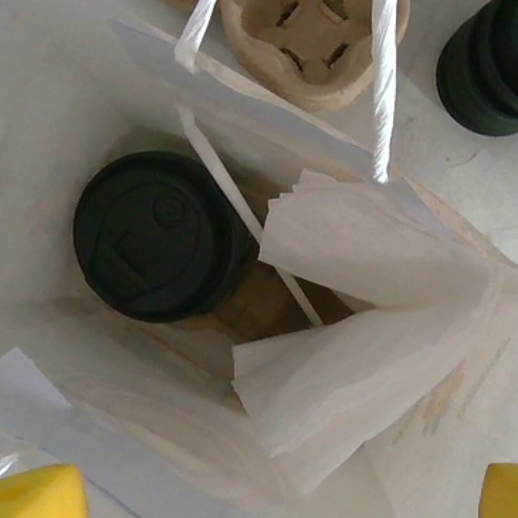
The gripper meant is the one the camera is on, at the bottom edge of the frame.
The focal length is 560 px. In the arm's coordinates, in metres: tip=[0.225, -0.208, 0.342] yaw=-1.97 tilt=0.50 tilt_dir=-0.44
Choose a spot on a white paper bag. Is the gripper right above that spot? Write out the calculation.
White paper bag: pixel (21, 81)
Where the gripper would land: (271, 376)
Error right in the image ≈ -0.092 m
Error up in the image ≈ 0.116 m
Image right, in the arm's axes = (cos(yaw), sin(yaw)) = (cos(-1.97), sin(-1.97)) = (-0.389, -0.921)
Image up, in the arm's axes = (-sin(yaw), cos(yaw)) = (0.921, -0.389)
Move = error right · image right + error up · image up = -0.092 · (-0.389, -0.921) + 0.116 · (0.921, -0.389) = (0.143, 0.040) m
Goal = tip + move = (0.225, -0.208) + (0.143, 0.040) = (0.368, -0.168) m
Length of the move = √(0.143² + 0.040²) = 0.148 m
Lined up (within 0.02 m)? 0.148 ≥ 0.02, so no
